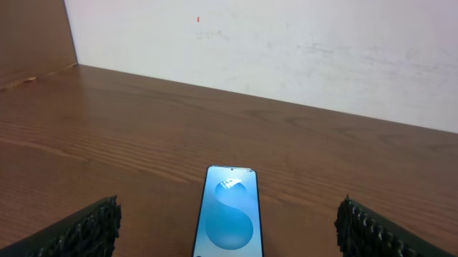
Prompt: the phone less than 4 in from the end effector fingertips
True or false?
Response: false

